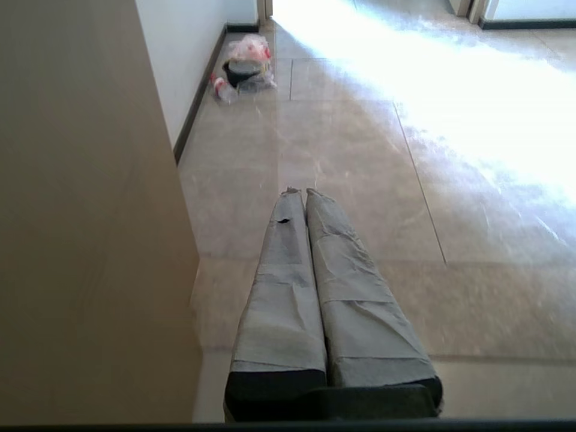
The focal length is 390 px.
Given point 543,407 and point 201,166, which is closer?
point 543,407

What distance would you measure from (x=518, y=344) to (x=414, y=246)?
0.310m

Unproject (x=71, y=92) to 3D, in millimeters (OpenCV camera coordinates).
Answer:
(-187, -107, 330)

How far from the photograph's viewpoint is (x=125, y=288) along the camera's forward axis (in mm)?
439

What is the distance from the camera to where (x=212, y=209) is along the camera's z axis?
3.649 feet

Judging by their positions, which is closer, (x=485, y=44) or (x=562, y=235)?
(x=562, y=235)

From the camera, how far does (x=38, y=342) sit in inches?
11.06

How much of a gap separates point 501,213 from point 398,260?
0.354 metres

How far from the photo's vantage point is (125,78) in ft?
1.492

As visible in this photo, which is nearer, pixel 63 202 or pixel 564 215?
pixel 63 202

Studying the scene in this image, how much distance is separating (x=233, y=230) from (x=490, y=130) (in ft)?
3.237

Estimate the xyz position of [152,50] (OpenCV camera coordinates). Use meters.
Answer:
(-0.372, -0.456, 1.063)

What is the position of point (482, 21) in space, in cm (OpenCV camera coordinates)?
(102.0, -102.2, 210.7)

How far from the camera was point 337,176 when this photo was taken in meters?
1.222

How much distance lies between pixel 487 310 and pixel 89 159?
0.851 metres

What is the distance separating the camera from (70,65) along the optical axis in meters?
0.329

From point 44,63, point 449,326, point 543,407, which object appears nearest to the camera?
point 44,63

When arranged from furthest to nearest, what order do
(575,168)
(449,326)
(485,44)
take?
(485,44) → (575,168) → (449,326)

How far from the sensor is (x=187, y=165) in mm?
1270

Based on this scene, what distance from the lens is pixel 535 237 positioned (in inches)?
40.72

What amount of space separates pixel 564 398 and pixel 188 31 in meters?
1.489

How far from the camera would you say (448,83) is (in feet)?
5.511

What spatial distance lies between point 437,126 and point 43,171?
1375 millimetres
